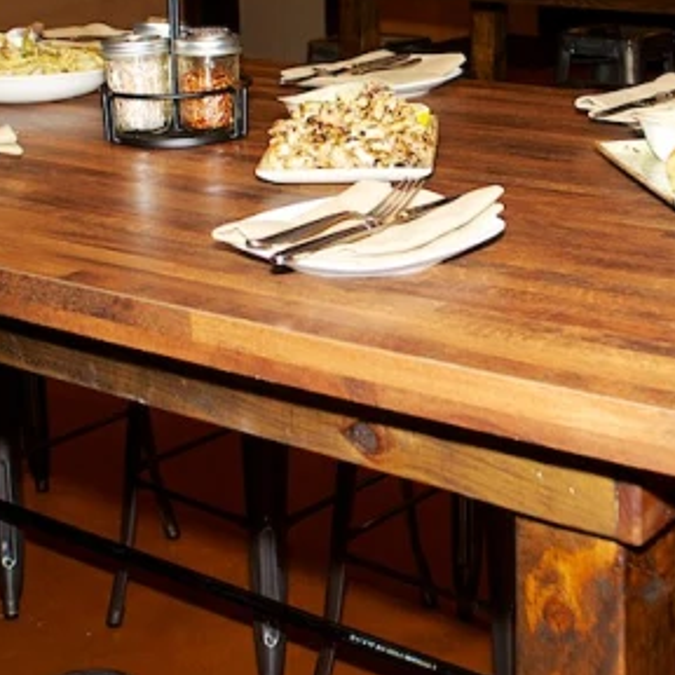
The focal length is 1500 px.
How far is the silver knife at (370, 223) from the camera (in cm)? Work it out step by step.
Edges: (268, 265), (450, 202)
Actual size across the line of sight ≈ 18.1 cm
Size in pixels = √((450 − 268)² + (265 − 202)²) = 193 px
Distance from the camera = focal length × actual size / size in pixels = 1500 × 18.1 / 193 = 140.7 cm
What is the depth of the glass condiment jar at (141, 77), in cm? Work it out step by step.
Edges: (133, 32), (142, 134)
Actual size across the line of sight ≈ 13.7 cm
Size in pixels = √((142 − 133)² + (134 − 32)²) = 102 px
Distance from the camera = focal length × actual size / size in pixels = 1500 × 13.7 / 102 = 201.5 cm
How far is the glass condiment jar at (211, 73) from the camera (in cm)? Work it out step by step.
Edges: (207, 26), (207, 132)
Actual size across the line of sight ≈ 14.1 cm
Size in pixels = 132 − 26 = 106 px
Distance from the camera = focal length × actual size / size in pixels = 1500 × 14.1 / 106 = 199.5 cm
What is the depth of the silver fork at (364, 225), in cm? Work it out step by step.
Edges: (272, 270), (424, 183)
Actual size across the line of sight ≈ 17.7 cm
Size in pixels = √((424 − 272)² + (270 − 183)²) = 175 px
Distance from the camera = focal length × actual size / size in pixels = 1500 × 17.7 / 175 = 151.7 cm
